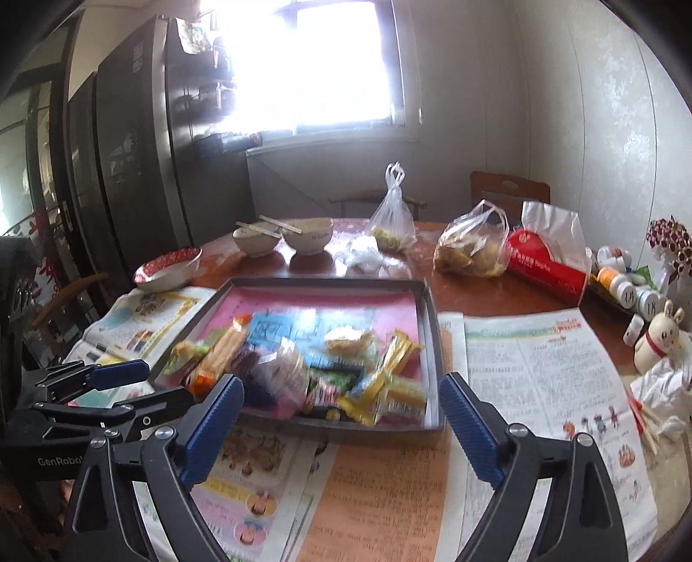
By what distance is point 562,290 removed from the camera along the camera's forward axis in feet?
1.114

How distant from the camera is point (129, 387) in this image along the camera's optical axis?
0.832ft

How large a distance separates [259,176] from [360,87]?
73.4 cm

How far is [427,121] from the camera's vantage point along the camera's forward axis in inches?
40.14

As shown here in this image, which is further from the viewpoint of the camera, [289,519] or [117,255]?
[117,255]

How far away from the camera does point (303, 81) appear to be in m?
1.035

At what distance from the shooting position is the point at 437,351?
0.250m

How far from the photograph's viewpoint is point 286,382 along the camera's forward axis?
20.7 centimetres

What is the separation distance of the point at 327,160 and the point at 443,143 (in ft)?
1.960

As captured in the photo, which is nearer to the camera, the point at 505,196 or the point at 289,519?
the point at 289,519

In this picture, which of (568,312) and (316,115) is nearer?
(568,312)

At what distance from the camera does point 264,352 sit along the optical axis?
0.231 m

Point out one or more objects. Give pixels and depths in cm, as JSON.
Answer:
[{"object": "red tissue pack", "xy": [547, 266], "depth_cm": 35.8}]

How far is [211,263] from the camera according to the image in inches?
22.65

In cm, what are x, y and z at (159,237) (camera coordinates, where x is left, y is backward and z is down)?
(73.0, -85.4, -26.0)

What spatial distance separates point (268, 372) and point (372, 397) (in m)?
0.088

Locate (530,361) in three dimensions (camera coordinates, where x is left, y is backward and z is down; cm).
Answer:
(-22.9, -25.9, 7.1)

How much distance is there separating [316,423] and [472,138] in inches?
54.82
